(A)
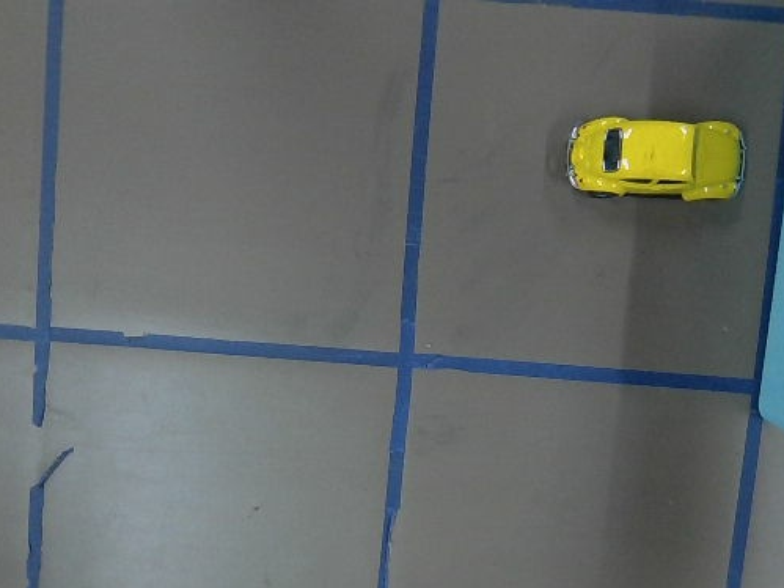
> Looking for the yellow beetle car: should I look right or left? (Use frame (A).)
right
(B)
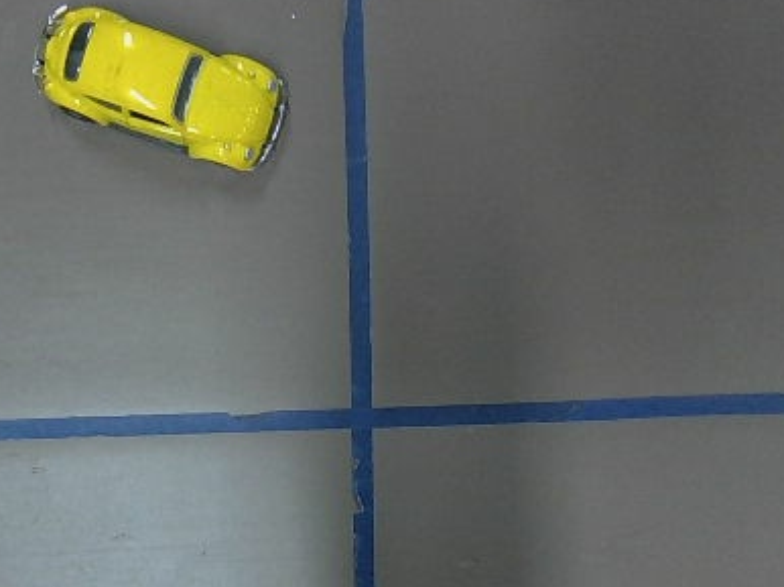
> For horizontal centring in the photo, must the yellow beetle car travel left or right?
right
